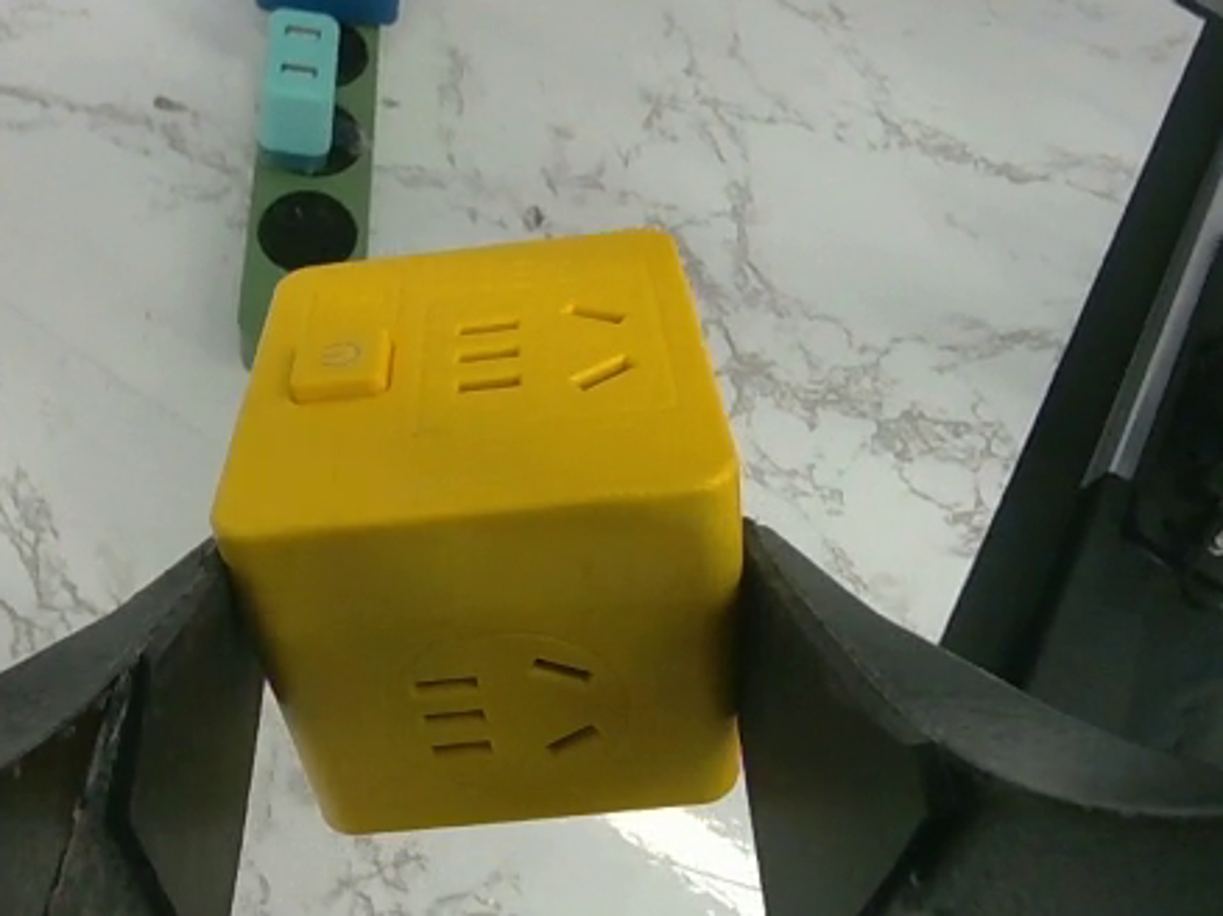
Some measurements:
A hand reaching in from which edge of the photo is less likely to knock the green power strip, left or right? -> right
If the left half of the photo were blacked out, could you still see the green power strip? -> no
If objects were handed over in order from the top of the image to the bottom, which of the green power strip or the yellow socket cube at (478, 509) would be handed over last? -> the yellow socket cube
